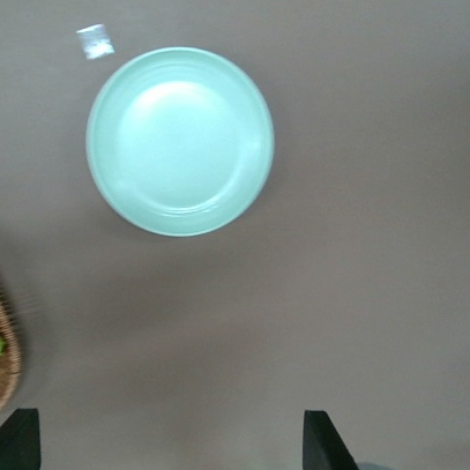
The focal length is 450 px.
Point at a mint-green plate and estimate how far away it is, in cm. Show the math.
Position in the image: (180, 135)
Endpoints: (180, 47), (180, 235)
Span in pixels = 235 − 47 = 188 px
Real span ≈ 19.7 cm
Depth = focal length × real span ÷ span in pixels = 450 × 19.7 ÷ 188 = 47.2 cm
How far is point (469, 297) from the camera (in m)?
0.619
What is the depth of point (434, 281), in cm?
60.3
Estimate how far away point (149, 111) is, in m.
0.482
